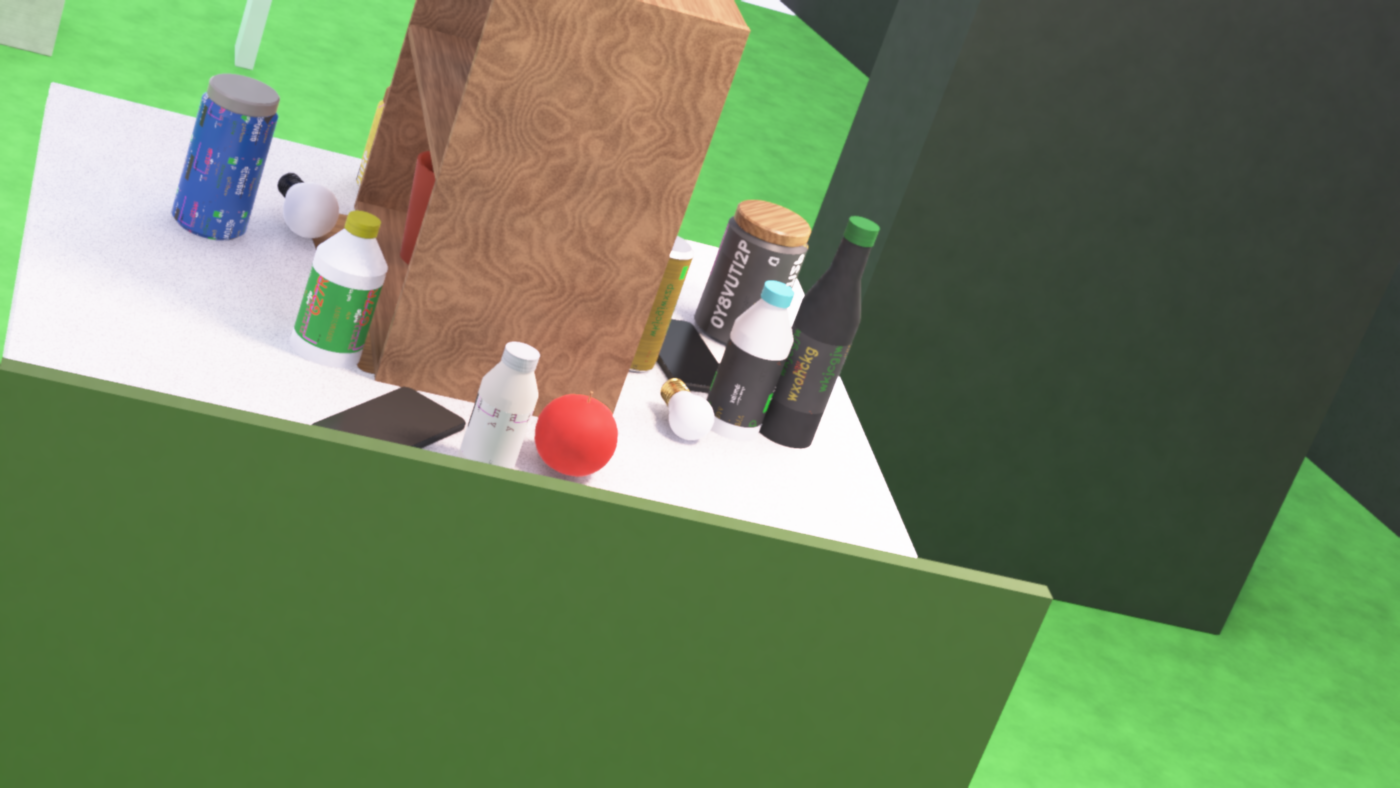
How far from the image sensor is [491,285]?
237.9 cm

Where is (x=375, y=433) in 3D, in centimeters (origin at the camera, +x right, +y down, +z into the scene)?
(-28.0, 3.4, 229.8)

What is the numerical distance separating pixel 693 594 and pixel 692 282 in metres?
0.793

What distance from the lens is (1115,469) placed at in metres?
4.470

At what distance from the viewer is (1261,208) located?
4280 mm

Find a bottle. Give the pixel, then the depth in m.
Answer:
(820, 342), 2.524 m

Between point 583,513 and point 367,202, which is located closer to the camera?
point 583,513

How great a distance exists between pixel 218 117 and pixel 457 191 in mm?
307

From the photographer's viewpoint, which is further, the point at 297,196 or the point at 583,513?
the point at 297,196

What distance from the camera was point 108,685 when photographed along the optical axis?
6.826 feet

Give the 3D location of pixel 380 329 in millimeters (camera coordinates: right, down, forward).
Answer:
(-298, -60, 2482)

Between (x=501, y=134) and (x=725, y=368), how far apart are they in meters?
0.354

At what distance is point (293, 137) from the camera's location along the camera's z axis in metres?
5.310

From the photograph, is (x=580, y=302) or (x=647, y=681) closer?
(x=647, y=681)

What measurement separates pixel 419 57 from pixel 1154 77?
185.5 cm

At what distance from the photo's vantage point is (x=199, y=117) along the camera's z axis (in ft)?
8.271

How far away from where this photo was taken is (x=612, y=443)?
2346mm

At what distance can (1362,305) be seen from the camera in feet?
14.417
